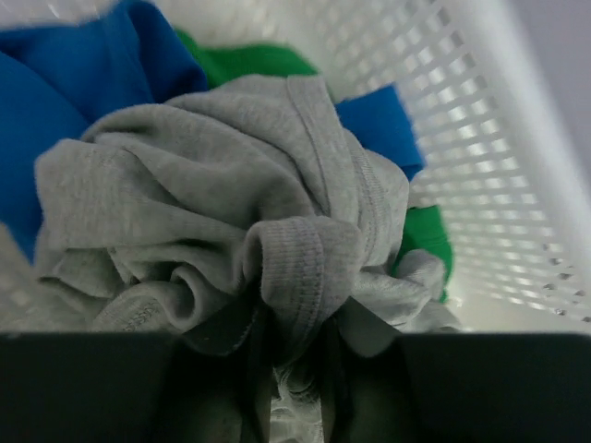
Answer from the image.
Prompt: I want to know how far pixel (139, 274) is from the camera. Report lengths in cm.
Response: Roughly 12.6 centimetres.

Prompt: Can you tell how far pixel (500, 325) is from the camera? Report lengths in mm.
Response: Close to 249 millimetres.

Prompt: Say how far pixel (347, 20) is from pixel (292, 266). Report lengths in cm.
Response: ~14.9 centimetres

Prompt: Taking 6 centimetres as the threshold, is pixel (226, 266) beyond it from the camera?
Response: Yes

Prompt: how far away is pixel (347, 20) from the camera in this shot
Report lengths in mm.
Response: Approximately 185 millimetres.

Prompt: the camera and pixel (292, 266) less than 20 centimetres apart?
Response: Yes

